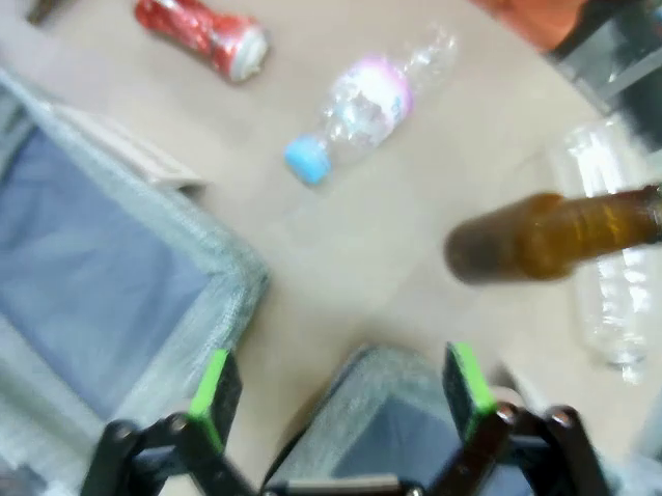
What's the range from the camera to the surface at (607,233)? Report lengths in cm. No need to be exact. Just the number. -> 13
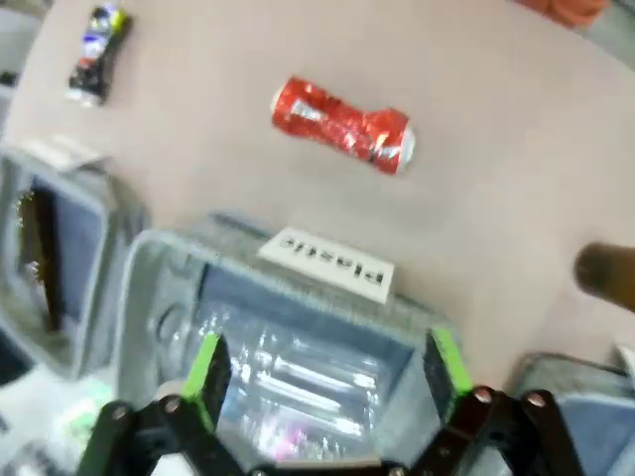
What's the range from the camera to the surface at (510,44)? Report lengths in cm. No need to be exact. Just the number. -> 29
